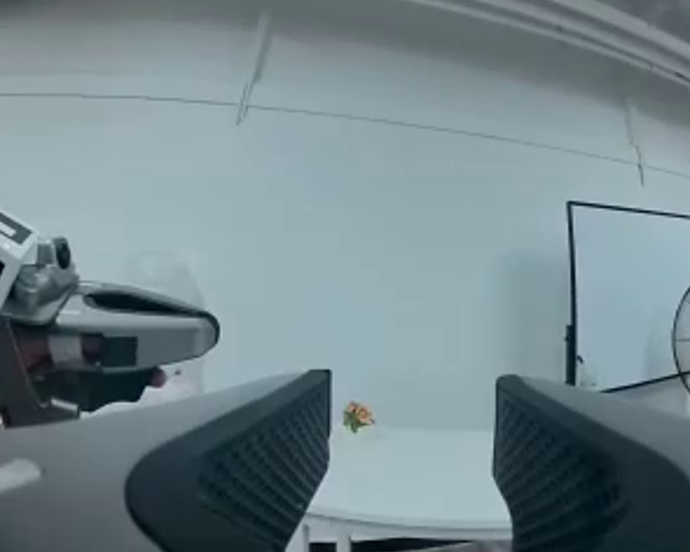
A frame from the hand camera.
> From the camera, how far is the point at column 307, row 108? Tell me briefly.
The point at column 307, row 108 is at a depth of 167.7 cm.
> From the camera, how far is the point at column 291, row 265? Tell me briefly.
The point at column 291, row 265 is at a depth of 162.4 cm.
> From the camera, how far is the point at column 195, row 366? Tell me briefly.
The point at column 195, row 366 is at a depth of 158.0 cm.
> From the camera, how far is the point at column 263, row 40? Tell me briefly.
The point at column 263, row 40 is at a depth of 170.3 cm.
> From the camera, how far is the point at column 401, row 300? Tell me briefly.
The point at column 401, row 300 is at a depth of 161.8 cm.
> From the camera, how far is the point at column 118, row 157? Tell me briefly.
The point at column 118, row 157 is at a depth of 164.2 cm.
